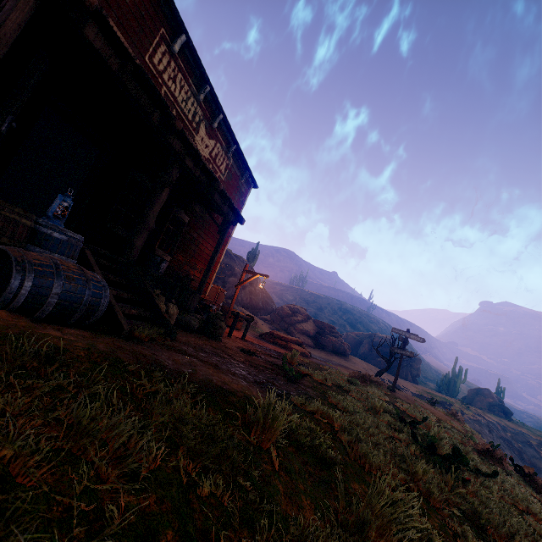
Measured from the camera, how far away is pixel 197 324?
700cm

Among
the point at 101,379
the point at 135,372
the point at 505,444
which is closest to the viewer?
the point at 101,379

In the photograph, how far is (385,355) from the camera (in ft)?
131

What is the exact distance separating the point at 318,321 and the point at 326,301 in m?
36.5

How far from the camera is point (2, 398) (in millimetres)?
1033

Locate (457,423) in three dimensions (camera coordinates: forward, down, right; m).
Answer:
(12.84, 7.20, 8.85)

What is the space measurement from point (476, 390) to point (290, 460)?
48701mm

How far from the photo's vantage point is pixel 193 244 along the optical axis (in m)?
10.6

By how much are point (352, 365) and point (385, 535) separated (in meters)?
25.0

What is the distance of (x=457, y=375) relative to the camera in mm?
47844

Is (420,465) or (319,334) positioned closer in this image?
(420,465)

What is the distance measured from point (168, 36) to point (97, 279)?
7.25 meters

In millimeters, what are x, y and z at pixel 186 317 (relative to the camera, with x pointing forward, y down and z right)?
(7137, 1215, -2219)

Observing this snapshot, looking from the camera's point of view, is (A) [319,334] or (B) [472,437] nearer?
(B) [472,437]

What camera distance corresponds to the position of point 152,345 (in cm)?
344

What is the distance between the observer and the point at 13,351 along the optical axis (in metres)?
1.48

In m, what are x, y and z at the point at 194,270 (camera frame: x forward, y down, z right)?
(11.18, -0.02, -3.16)

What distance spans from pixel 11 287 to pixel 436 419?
12725 mm

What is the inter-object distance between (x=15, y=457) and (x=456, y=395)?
53.3 meters

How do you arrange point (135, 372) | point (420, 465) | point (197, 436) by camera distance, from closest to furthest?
point (197, 436), point (135, 372), point (420, 465)

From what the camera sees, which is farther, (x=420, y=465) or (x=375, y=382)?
(x=375, y=382)

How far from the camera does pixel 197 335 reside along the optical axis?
654cm

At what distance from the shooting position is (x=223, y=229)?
888cm
